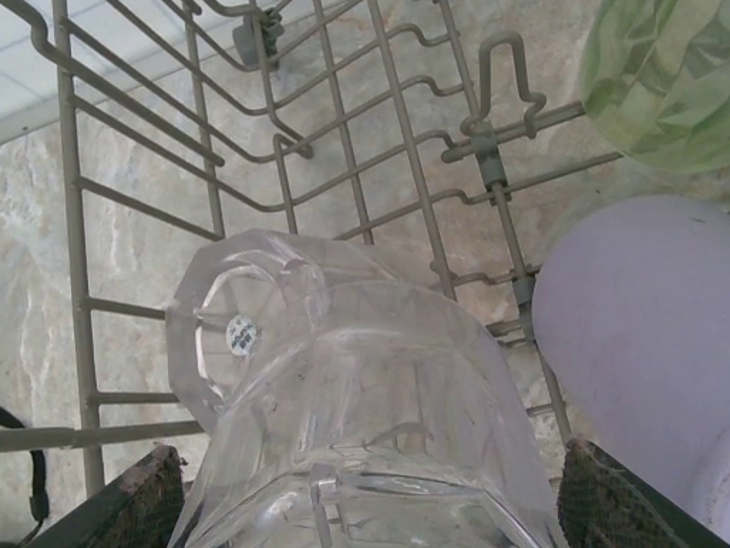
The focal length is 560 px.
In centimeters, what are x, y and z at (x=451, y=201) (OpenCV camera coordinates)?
(4.6, -3.9, 29.8)

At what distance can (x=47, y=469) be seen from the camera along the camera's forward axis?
360 mm

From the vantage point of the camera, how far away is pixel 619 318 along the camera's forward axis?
15.5 cm

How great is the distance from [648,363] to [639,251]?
4.4 cm

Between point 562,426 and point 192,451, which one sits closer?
point 562,426

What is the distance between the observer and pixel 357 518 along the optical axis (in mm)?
85

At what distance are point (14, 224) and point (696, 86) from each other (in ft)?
1.459

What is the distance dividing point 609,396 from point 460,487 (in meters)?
0.083

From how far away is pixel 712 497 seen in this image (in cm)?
9.9

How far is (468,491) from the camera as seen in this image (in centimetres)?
8.5

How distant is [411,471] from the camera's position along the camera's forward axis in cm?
8.8

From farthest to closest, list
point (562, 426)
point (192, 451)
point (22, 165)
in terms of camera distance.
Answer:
point (22, 165) > point (192, 451) > point (562, 426)

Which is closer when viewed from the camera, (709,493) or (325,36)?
(709,493)

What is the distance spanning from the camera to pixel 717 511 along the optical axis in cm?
9.8

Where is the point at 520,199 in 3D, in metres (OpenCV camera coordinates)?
(0.079, -0.038, 0.286)

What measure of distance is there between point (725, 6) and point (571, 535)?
13.0cm

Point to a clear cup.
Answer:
(353,451)

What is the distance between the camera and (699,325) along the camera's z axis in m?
0.127
